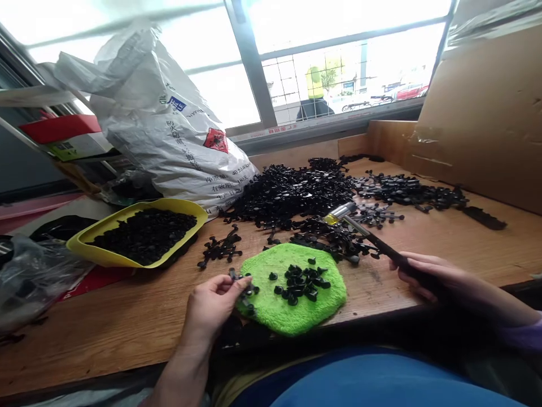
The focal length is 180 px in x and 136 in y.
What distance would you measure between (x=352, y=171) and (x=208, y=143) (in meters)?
0.549

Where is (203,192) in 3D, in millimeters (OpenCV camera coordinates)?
(-207, -44, 552)

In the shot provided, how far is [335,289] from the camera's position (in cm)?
27.2

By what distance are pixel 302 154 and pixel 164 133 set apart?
58.0cm

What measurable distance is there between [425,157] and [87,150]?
1.064 metres

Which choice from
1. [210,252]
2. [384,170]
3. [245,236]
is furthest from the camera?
[384,170]

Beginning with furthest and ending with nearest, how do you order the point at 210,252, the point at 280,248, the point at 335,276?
1. the point at 210,252
2. the point at 280,248
3. the point at 335,276

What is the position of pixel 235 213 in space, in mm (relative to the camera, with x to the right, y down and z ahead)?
(-115, 45, 590)

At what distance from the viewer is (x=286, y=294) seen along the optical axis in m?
0.281

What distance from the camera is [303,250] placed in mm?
362

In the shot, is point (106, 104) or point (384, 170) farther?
point (384, 170)

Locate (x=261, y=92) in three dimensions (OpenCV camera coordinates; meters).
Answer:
(-0.038, -0.571, 0.696)

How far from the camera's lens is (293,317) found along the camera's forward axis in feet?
0.821

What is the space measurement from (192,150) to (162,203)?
244 mm

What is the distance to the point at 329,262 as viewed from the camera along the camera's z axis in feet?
1.063

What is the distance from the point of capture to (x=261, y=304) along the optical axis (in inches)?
11.02

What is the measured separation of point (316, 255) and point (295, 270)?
0.194 ft

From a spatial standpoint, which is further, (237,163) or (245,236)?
(237,163)

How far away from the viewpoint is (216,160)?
542 millimetres

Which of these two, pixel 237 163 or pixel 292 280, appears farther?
pixel 237 163

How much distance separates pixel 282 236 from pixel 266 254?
97 mm

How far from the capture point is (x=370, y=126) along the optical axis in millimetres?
804

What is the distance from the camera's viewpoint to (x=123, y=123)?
513 millimetres
